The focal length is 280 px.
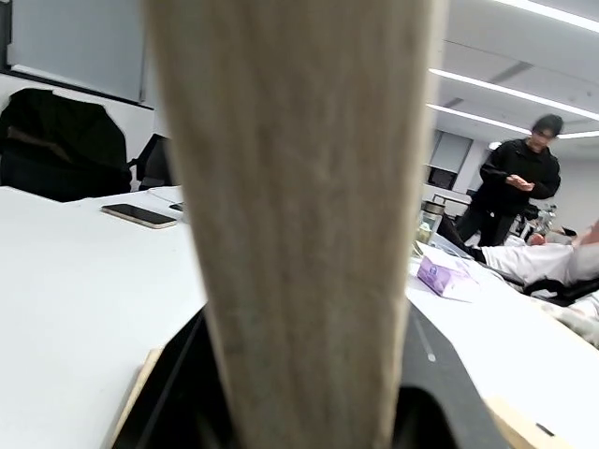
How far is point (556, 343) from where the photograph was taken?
51.6 centimetres

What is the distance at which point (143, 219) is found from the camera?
56.6 centimetres

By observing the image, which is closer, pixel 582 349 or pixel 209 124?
pixel 209 124

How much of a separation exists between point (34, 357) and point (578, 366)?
2.339ft

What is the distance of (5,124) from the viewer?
1.236 meters

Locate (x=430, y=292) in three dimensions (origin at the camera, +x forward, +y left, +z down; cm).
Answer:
(60.4, -26.4, 10.0)

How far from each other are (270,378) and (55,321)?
32.7 cm

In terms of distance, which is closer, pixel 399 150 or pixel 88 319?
pixel 399 150

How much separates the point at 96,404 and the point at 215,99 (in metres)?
0.264

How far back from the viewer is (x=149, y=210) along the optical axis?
62.7 centimetres

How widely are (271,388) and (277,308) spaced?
18 millimetres

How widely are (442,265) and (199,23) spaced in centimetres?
68.7

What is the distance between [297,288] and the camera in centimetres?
5.0

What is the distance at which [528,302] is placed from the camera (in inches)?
27.52

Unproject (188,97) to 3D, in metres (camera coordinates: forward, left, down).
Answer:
(0.040, 0.017, -0.021)

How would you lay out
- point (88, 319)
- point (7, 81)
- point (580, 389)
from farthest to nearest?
point (7, 81)
point (580, 389)
point (88, 319)

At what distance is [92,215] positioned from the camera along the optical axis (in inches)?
21.03

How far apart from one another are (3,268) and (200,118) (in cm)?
44.3

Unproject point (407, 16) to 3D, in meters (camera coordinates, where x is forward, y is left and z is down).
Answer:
(0.037, -0.013, -0.030)

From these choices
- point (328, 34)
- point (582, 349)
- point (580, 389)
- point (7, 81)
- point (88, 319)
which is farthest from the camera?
point (7, 81)

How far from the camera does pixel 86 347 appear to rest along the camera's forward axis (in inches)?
10.14

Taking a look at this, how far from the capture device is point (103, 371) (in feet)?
0.784

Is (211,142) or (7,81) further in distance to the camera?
(7,81)
